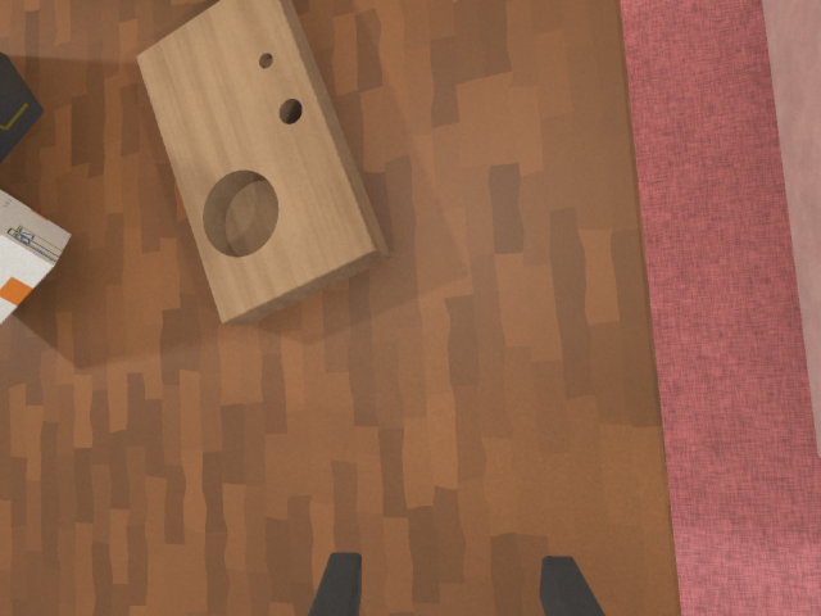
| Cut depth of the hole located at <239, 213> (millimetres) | 16 millimeters |
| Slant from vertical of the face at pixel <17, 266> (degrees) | 41° |
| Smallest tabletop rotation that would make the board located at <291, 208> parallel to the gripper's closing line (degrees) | 67° |
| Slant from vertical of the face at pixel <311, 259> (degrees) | 90° |
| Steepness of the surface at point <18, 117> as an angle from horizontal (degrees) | 90° |
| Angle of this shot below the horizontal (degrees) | 72° |
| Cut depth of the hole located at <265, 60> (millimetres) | 4 millimeters |
